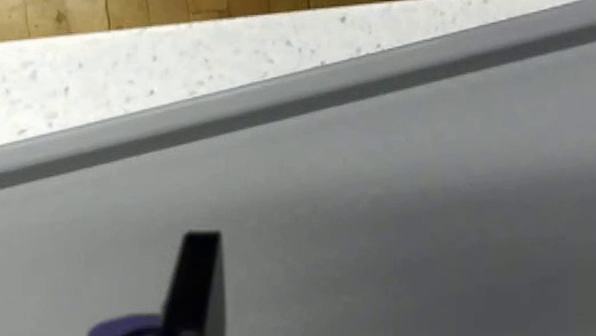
the point at <391, 109> distance from lens ... 0.377 meters
the grey tray at pixel <376, 199> distance from lens ... 0.384 meters
the point at <58, 231> distance from lens ... 0.379 meters
the point at <4, 325> distance from lens ... 0.385 meters
the point at <284, 207> distance from lens ... 0.383 meters
the point at <185, 143> distance from lens ... 0.375 meters
straight-line distance the grey tray at pixel <376, 199> to the point at <236, 85> ... 0.082 meters
camera-to-point at <581, 19> distance ... 0.359 meters
